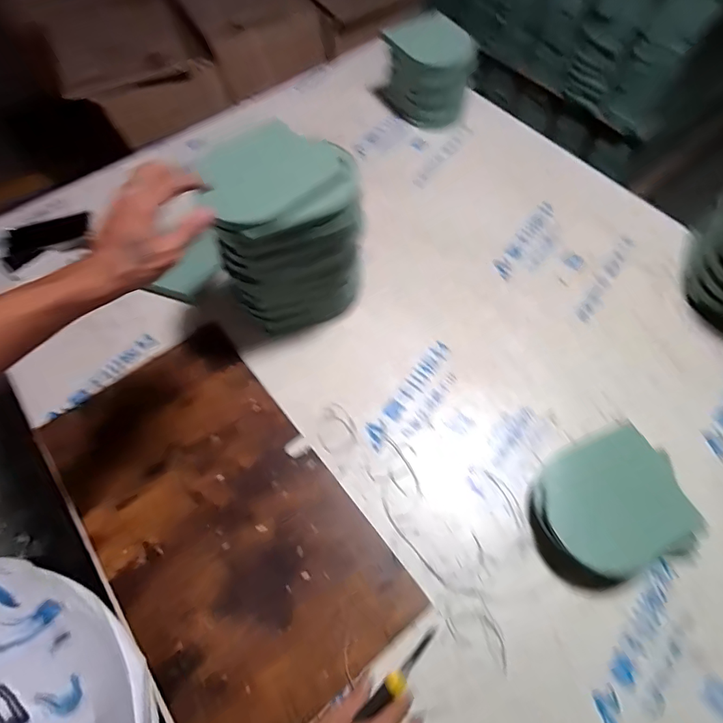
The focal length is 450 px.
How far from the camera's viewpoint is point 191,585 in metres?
0.588

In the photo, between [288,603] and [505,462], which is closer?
[288,603]

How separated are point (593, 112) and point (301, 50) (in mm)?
936

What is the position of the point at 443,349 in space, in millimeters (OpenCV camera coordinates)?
(139, -20, 753)

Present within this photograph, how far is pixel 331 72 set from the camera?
3.474ft

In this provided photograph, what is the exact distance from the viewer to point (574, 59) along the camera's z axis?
1.412m

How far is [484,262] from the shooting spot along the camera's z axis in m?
0.837

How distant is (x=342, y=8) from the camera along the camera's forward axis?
1408 millimetres

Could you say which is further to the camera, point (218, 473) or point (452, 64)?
point (452, 64)

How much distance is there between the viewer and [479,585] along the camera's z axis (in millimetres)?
580

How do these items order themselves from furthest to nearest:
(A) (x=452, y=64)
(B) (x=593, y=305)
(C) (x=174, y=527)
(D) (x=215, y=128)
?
(D) (x=215, y=128)
(A) (x=452, y=64)
(B) (x=593, y=305)
(C) (x=174, y=527)

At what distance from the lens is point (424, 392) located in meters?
0.717

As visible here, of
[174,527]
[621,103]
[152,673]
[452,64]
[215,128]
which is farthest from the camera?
[621,103]

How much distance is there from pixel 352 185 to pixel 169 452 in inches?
18.48

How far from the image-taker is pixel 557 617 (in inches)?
21.95

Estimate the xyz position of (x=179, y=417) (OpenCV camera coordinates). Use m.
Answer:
(-0.287, 0.088, 0.705)

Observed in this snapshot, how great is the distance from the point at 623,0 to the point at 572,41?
16.4 centimetres

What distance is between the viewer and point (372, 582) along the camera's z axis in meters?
0.591

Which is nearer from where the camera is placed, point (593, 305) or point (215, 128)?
point (593, 305)

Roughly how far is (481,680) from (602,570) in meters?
0.200

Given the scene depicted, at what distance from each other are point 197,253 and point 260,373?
22.1cm

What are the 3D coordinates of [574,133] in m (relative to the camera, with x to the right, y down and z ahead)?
(0.741, -0.792, 1.553)

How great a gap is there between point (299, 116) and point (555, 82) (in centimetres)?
95.4
